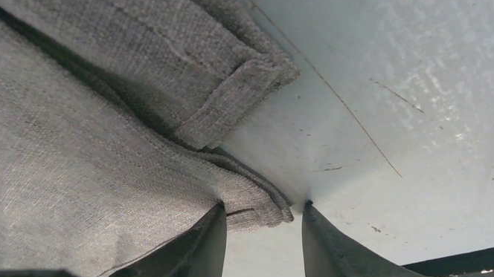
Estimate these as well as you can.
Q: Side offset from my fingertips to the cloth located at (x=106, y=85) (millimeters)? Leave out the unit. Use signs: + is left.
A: +44
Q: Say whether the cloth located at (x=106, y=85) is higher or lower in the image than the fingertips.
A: higher
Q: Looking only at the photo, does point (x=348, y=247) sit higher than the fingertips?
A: no
